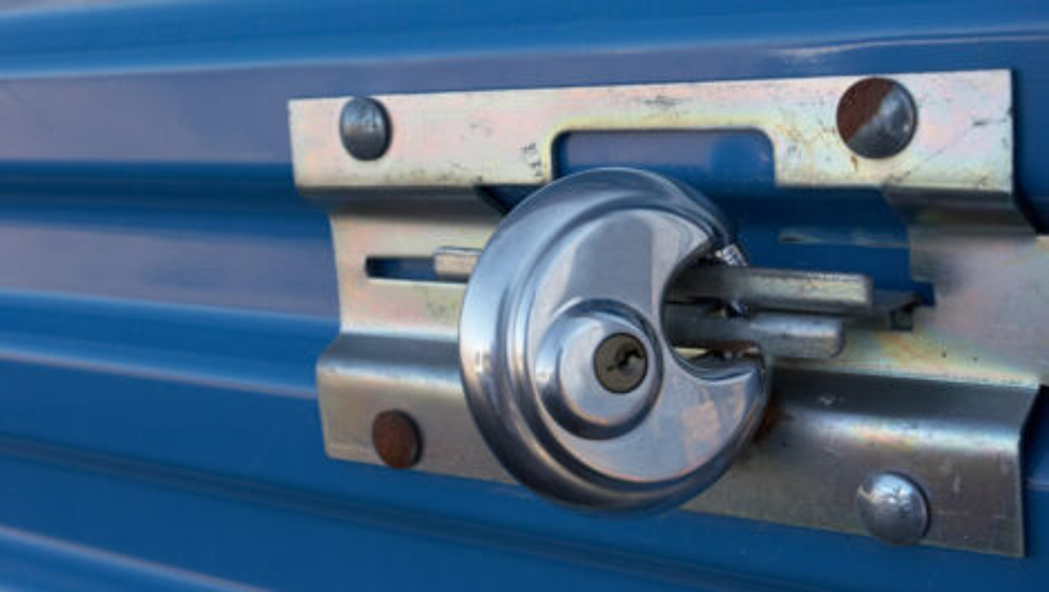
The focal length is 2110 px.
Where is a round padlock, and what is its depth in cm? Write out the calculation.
Location: (603, 345)
Endpoints: (572, 175), (634, 505)
Apparent size = sqrt((634 - 572)^2 + (505 - 175)^2) = 336 px
Physical size ≈ 6.9 cm
Depth = focal length * physical size / apparent size = 2110 * 6.9 / 336 = 43.3 cm
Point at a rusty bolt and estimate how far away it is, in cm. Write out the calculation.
Location: (876, 117)
Endpoints: (853, 86), (900, 150)
Apparent size = sqrt((900 - 853)^2 + (150 - 86)^2) = 79 px
Physical size ≈ 1.7 cm
Depth = focal length * physical size / apparent size = 2110 * 1.7 / 79 = 45.4 cm
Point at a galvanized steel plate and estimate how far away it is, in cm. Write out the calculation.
Location: (746, 103)
Endpoints: (297, 137), (1007, 123)
Apparent size = sqrt((1007 - 297)^2 + (137 - 123)^2) = 710 px
Physical size ≈ 15.8 cm
Depth = focal length * physical size / apparent size = 2110 * 15.8 / 710 = 47.0 cm
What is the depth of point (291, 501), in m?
0.59
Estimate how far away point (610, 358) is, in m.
0.43
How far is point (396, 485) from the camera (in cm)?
55.2
